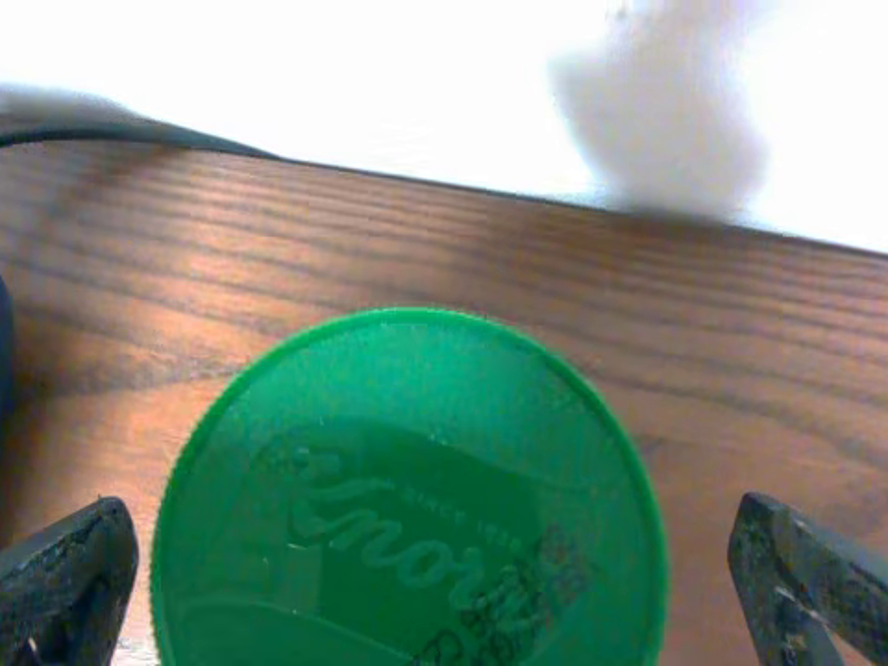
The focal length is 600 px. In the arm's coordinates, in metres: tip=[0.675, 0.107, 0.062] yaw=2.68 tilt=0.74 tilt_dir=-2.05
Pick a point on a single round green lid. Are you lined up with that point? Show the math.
Single round green lid: at (411, 470)
Spot straight below the gripper: (420, 550)
Gap right in the image ≈ -0.001 m
Gap up in the image ≈ 0.011 m
Image right, in the arm's axes = (cos(yaw), sin(yaw)) = (cos(2.68), sin(2.68)) = (-0.895, 0.445)
Image up, in the arm's axes = (-sin(yaw), cos(yaw)) = (-0.445, -0.895)
Move = gap right × image right + gap up × image up = -0.001 × (-0.895, 0.445) + 0.011 × (-0.445, -0.895) = (-0.004, -0.010) m
New position = tip + move = (0.675, 0.107) + (-0.004, -0.010) = (0.671, 0.097) m
Distance to move = √((-0.004)² + (-0.010)²) = 0.011 m
Lined up (within 0.02 m)? 0.011 < 0.02, so yes
